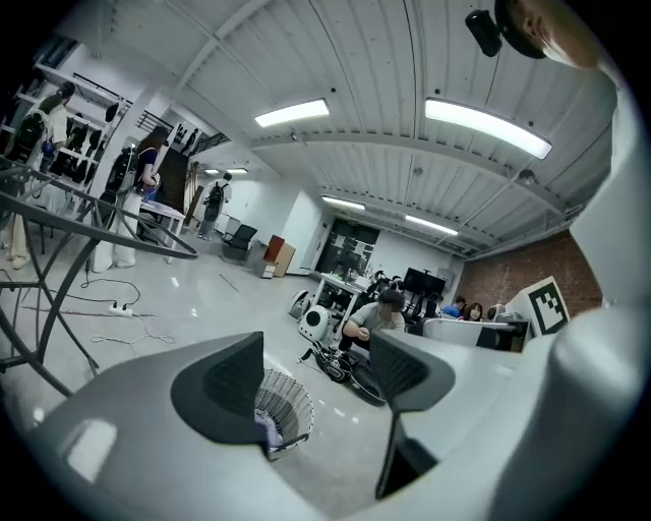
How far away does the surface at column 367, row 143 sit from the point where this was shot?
72.1 in.
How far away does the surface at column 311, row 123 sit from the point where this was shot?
79.1 in.
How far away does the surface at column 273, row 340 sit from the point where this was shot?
56.2 in.
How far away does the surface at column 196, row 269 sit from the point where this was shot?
84.3 in.
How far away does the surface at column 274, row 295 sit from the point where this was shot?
104.1 in.
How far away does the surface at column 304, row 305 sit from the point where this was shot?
82.0 in.
